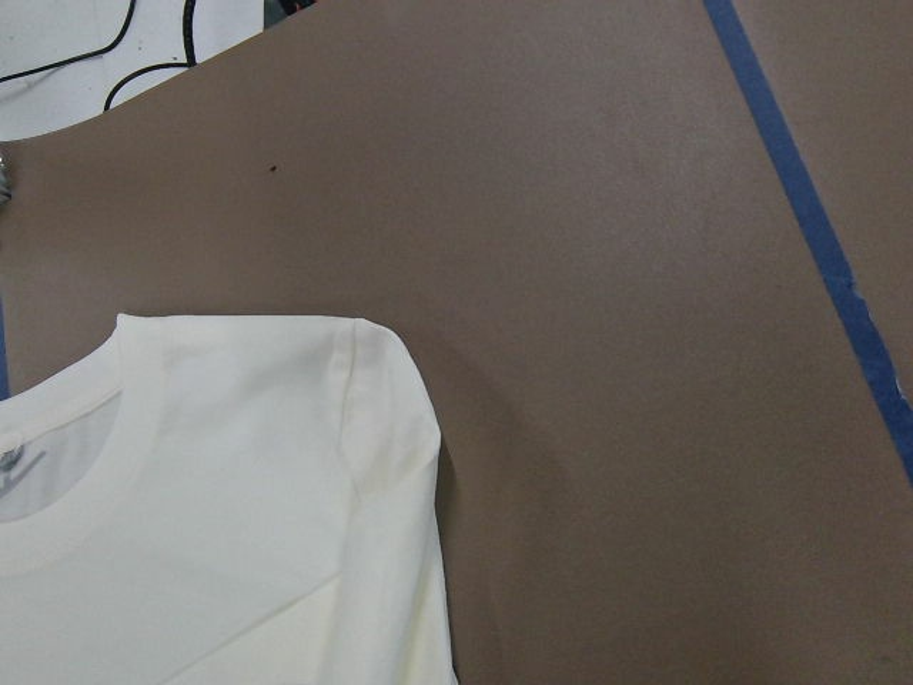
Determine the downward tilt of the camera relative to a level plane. 70 deg
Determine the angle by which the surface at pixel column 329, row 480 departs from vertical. 90 deg
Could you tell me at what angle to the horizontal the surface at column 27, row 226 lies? 0 deg
